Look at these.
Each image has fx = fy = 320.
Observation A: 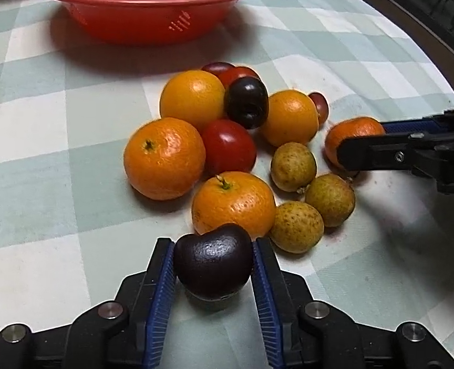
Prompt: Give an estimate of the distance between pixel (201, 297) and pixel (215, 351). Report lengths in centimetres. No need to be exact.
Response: Around 3 centimeters.

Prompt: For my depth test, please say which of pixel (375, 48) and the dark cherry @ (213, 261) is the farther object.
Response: Pixel (375, 48), by depth.

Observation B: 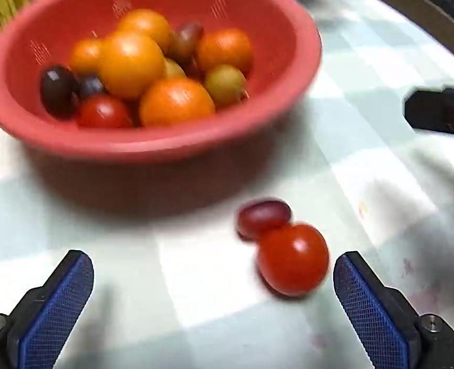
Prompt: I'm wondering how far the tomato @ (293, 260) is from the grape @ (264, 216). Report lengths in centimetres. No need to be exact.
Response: Best guess: 3 centimeters.

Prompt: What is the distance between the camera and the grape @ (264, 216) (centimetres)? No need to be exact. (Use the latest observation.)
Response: It's roughly 15 centimeters from the lens.

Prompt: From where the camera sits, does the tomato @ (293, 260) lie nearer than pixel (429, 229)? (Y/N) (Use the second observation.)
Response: Y

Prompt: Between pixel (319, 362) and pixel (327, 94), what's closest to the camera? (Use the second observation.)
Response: The nearer one is pixel (319, 362).

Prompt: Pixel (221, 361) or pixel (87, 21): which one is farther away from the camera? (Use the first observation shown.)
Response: Pixel (87, 21), by depth.

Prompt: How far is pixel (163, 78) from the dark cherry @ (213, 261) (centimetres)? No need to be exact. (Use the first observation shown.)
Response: Somewhere around 15 centimeters.

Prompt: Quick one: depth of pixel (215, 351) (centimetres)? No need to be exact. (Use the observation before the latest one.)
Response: 13 centimeters from the camera.

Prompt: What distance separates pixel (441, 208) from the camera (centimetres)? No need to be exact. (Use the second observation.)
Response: Maybe 18 centimeters.

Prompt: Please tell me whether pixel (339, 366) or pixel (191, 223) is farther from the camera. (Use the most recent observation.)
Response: It's pixel (191, 223).

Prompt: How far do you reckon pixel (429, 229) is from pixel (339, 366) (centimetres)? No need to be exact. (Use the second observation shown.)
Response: roughly 10 centimeters

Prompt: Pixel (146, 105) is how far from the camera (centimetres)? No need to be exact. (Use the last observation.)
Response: It's 15 centimeters away.

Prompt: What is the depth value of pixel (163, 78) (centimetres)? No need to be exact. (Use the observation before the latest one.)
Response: 22 centimeters, roughly.

